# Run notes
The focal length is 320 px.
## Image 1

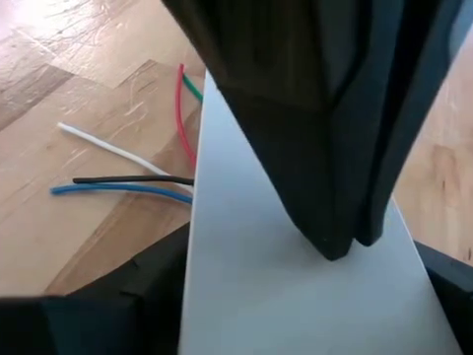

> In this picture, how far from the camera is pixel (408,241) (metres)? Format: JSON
{"value_m": 0.075}
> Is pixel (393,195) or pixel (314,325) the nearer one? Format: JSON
{"value": "pixel (314,325)"}
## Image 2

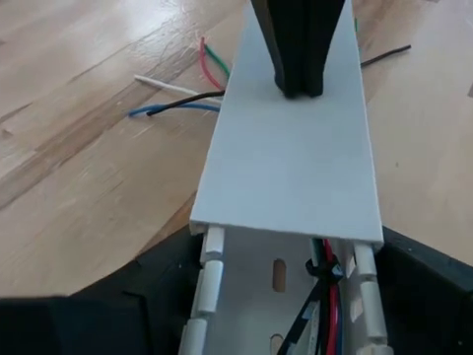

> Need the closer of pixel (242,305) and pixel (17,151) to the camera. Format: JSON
{"value": "pixel (242,305)"}
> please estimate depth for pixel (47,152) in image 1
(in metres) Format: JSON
{"value_m": 0.139}
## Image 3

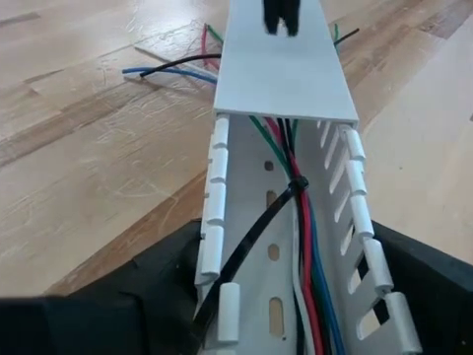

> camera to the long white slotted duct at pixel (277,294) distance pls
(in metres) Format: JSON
{"value_m": 0.113}
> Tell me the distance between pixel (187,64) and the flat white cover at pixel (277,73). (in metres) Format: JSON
{"value_m": 0.104}
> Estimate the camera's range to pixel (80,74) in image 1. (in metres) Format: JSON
{"value_m": 0.169}
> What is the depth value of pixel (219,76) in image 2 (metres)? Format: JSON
{"value_m": 0.219}
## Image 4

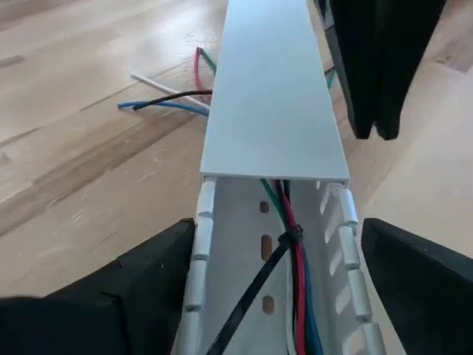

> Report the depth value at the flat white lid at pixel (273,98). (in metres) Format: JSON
{"value_m": 0.129}
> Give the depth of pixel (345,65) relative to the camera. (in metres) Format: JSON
{"value_m": 0.088}
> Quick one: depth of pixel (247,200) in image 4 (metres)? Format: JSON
{"value_m": 0.157}
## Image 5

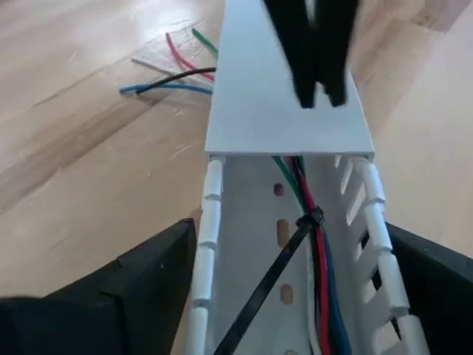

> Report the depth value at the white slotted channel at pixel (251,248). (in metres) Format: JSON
{"value_m": 0.124}
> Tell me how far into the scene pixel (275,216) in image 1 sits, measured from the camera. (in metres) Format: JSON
{"value_m": 0.082}
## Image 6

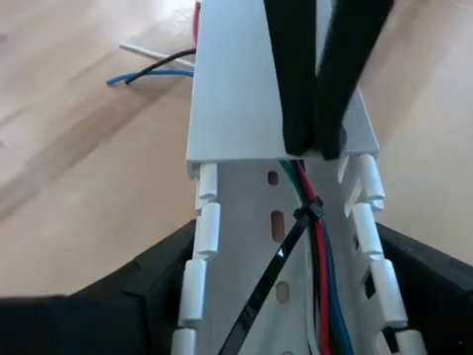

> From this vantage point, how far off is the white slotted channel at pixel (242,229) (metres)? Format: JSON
{"value_m": 0.119}
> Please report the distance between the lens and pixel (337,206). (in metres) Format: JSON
{"value_m": 0.114}
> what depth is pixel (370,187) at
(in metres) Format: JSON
{"value_m": 0.083}
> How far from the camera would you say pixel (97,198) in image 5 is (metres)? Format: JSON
{"value_m": 0.141}
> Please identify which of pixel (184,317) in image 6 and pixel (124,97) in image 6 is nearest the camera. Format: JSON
{"value": "pixel (184,317) in image 6"}
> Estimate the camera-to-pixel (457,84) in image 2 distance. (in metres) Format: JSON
{"value_m": 0.207}
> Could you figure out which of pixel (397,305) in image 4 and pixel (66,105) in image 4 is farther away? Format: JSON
{"value": "pixel (66,105) in image 4"}
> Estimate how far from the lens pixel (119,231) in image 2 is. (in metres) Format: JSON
{"value_m": 0.151}
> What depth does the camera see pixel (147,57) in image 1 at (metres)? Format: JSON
{"value_m": 0.181}
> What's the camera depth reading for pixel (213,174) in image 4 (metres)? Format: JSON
{"value_m": 0.107}
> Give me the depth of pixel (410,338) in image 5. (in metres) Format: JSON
{"value_m": 0.073}
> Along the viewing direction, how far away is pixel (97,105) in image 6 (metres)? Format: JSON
{"value_m": 0.170}
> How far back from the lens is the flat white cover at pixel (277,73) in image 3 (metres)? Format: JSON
{"value_m": 0.121}
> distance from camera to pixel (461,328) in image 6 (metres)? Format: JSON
{"value_m": 0.056}
